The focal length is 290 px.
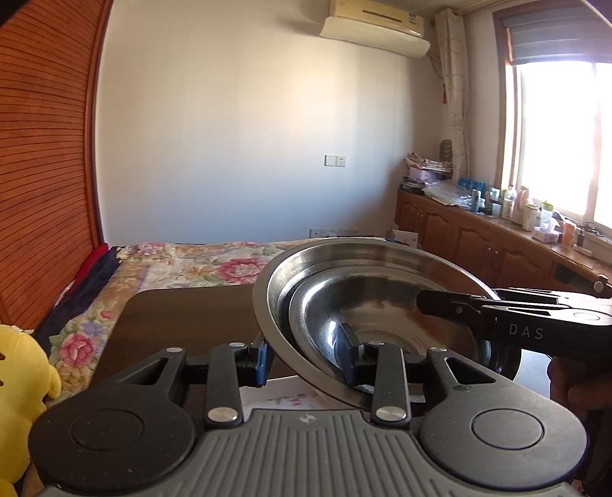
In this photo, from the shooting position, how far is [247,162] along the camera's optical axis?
201.9cm

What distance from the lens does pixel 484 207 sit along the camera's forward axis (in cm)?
161.7

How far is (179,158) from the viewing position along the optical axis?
1.875 metres

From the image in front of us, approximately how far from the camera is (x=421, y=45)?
1.662 meters

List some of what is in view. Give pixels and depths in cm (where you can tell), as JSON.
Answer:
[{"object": "white plate", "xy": [283, 394], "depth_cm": 28.1}, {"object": "cluttered counter", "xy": [516, 233], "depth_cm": 120.5}, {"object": "yellow plush toy", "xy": [19, 379]}, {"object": "smaller bowl", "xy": [383, 317], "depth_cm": 21.1}]

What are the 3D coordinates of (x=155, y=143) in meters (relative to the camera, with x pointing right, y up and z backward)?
(-1.154, 0.922, -1.775)

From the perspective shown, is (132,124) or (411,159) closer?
(132,124)

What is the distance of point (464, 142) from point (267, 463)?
242.2cm

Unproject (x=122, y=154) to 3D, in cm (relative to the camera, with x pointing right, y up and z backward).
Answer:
(-143.6, 85.6, -172.8)

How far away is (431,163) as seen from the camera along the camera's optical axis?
2.017m

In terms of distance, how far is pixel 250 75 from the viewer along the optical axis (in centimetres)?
175.2

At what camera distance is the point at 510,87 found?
4.440 feet

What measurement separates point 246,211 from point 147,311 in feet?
5.949

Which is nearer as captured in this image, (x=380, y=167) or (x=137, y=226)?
(x=137, y=226)

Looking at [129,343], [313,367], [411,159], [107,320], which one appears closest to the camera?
[313,367]

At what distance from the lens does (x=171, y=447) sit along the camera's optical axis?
1.79 inches

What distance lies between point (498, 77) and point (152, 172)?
271.2 cm

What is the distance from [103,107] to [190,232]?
4.325ft
